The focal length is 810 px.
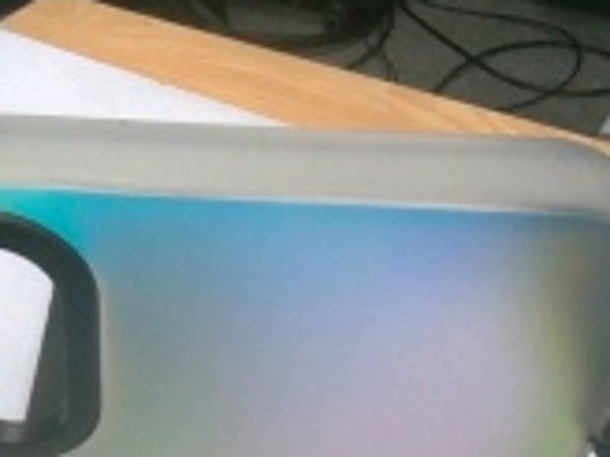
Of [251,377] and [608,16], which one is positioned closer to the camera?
[251,377]

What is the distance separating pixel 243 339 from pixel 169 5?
5.208 feet

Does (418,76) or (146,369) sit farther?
(418,76)

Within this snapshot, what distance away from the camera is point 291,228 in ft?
0.216

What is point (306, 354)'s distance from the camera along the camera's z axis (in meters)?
0.074

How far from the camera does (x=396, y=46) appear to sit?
1.765 metres

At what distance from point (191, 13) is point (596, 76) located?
31.16 inches

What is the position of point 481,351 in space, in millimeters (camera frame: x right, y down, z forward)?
(15, 11, 76)

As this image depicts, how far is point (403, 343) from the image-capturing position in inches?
2.92

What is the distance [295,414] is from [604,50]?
180.3 cm

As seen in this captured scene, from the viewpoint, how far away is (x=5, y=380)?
33.8 cm

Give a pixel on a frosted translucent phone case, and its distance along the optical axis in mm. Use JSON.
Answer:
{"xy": [321, 362], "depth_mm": 74}

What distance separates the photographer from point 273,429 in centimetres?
7.8

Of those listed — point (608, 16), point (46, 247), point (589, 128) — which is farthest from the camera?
point (608, 16)

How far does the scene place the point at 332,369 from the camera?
0.246 ft

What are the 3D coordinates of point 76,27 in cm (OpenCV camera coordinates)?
(-17.8, -15.7, 60.4)

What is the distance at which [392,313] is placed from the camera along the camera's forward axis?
0.072 metres
